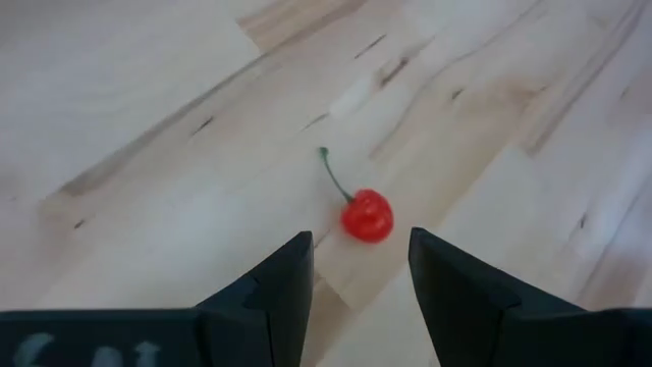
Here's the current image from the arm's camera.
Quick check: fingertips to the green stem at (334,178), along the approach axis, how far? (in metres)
0.066m forward.
